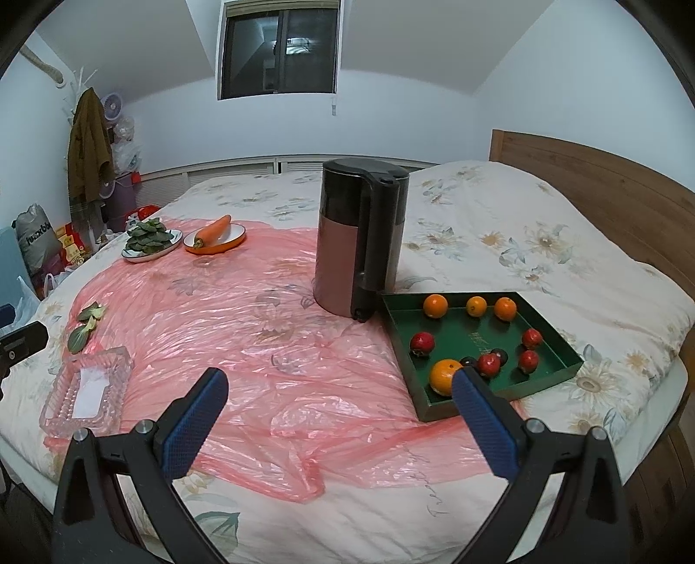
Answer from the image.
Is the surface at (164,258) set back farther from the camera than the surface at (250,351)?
Yep.
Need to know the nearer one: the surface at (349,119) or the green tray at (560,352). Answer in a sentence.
Out of the surface at (349,119) and the green tray at (560,352), closest to the camera is the green tray at (560,352).
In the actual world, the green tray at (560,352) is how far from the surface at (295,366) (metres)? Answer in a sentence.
The segment joining the green tray at (560,352) and the surface at (295,366) has a length of 0.429 metres.
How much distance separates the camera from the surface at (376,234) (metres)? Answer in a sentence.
The range from the camera to the surface at (376,234) is 0.306 metres.
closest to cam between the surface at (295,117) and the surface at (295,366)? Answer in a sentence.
Of the surface at (295,117) and the surface at (295,366), nearest the camera position is the surface at (295,366).
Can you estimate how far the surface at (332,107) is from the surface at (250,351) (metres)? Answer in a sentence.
Taking depth into account, the surface at (250,351) and the surface at (332,107) are 2.012 metres apart.
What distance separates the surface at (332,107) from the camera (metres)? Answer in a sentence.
The depth of the surface at (332,107) is 1.691 metres.
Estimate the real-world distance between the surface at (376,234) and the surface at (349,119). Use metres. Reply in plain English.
Straight-line distance, the surface at (376,234) to the surface at (349,119): 1.923 metres.
